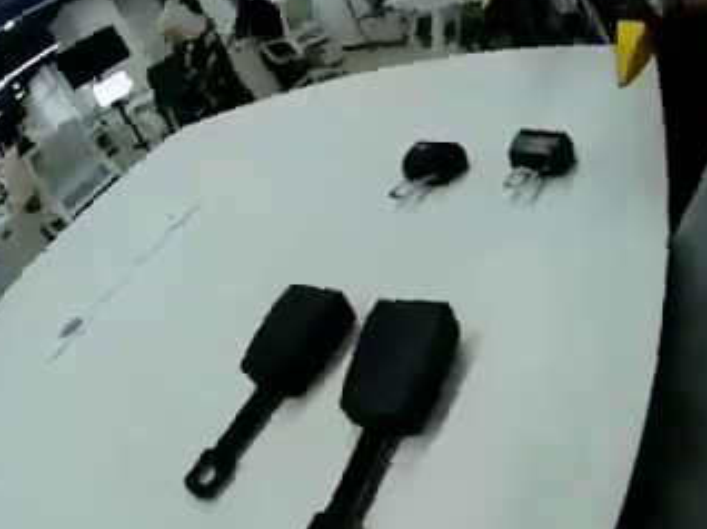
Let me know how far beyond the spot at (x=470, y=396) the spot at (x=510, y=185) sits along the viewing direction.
18.3 centimeters farther.
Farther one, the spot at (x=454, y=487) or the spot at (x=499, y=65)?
The spot at (x=499, y=65), by depth.
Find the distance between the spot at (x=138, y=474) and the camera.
Close to 29.2 centimeters.
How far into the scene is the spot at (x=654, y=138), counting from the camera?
Somewhere near 44.4 centimeters.
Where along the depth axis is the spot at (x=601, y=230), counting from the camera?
Close to 34.9 centimeters.
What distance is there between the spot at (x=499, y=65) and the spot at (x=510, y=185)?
Looks like 51.8 centimeters.
